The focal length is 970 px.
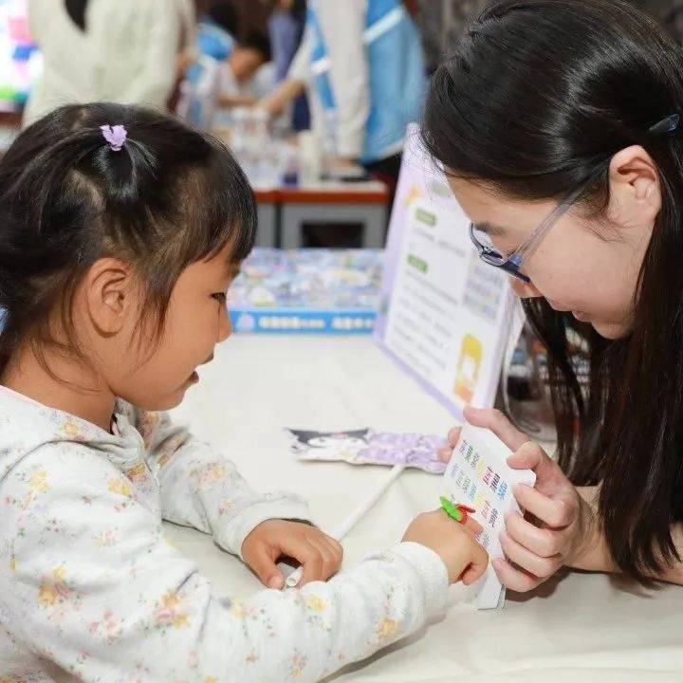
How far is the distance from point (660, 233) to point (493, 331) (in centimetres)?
46

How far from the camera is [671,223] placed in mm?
811

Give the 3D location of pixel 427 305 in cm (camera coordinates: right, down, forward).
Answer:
(13, -5, 149)

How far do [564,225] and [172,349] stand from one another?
361mm

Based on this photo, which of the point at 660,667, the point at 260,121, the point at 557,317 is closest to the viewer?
the point at 660,667

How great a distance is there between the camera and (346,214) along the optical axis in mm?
3168

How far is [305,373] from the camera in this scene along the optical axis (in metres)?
1.54

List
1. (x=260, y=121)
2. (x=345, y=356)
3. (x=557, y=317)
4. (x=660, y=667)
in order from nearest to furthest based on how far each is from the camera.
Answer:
(x=660, y=667)
(x=557, y=317)
(x=345, y=356)
(x=260, y=121)

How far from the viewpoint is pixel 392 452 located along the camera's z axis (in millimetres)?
1187

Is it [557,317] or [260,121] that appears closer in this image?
[557,317]

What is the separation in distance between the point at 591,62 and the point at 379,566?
0.45 meters

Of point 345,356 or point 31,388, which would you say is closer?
point 31,388

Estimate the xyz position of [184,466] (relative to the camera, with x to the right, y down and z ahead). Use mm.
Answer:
(-176, 140, 1088)

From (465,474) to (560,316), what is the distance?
27 centimetres

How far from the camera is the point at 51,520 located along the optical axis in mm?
713

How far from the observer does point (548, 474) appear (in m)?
0.90

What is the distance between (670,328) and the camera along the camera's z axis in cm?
84

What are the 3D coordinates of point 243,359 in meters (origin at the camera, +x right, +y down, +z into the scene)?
(-0.16, 0.03, 1.60)

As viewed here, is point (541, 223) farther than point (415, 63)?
No

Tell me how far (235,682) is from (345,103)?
2999 millimetres

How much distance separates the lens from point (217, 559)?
3.13 ft

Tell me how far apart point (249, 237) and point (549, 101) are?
0.30 m

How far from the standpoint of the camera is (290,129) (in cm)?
426
